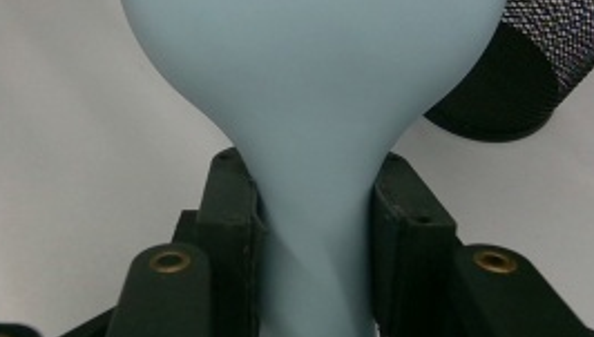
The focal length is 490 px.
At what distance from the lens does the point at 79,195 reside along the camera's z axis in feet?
0.640

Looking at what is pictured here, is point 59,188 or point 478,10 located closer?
point 478,10

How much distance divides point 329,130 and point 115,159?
15.5cm

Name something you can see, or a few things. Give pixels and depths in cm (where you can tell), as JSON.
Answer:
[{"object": "mesh cup", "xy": [575, 12]}, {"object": "hairbrush", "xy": [318, 23], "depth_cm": 6.6}]

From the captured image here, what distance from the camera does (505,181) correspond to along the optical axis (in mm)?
225

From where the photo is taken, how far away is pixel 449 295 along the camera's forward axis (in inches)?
2.81

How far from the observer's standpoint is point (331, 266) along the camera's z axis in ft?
0.276

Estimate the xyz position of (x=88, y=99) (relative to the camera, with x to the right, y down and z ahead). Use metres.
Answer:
(-0.097, -0.032, 0.219)

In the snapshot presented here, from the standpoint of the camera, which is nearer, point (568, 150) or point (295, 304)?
point (295, 304)

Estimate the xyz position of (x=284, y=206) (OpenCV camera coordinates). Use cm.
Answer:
(-0.2, 0.6, 8.3)

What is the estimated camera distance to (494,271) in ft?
0.227

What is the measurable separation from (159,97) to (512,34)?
0.496ft

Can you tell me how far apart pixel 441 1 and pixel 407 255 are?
37mm

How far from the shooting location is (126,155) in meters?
0.207

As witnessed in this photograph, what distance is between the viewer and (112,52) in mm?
234

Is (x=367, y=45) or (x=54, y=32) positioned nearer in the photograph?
(x=367, y=45)

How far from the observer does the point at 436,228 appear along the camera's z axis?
7.2cm

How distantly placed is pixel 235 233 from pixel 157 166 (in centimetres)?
14.5
